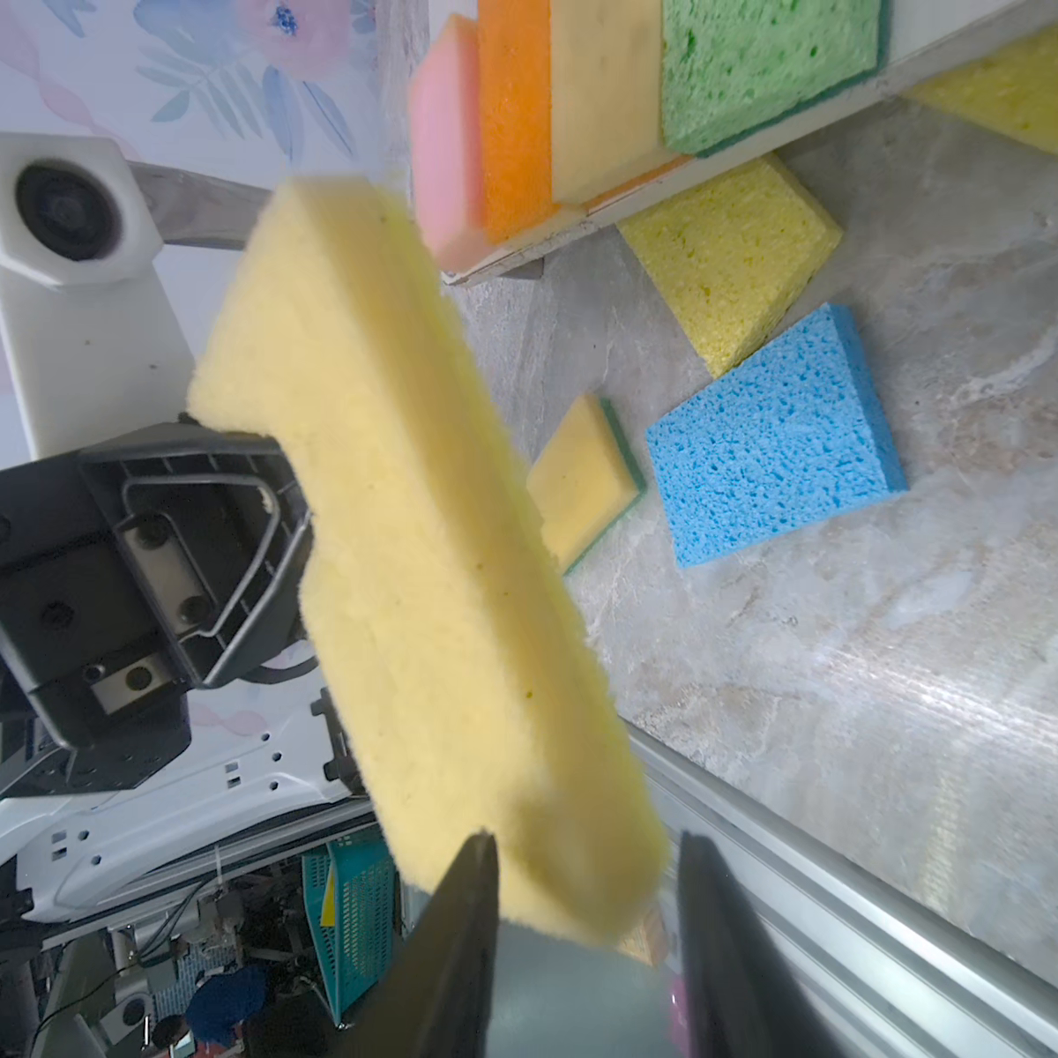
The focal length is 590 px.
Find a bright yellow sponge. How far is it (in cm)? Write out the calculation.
Pixel: (425, 514)
Endpoints: (258, 222), (590, 943)
Size in the image = √((590 − 258)² + (943 − 222)²) = 794 px
Real size ≈ 12.1 cm
Distance = focal length × real size / size in the image = 590 × 12.1 / 794 = 9.0 cm
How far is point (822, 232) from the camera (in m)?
0.240
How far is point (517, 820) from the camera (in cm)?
10.0
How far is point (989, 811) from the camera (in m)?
0.224
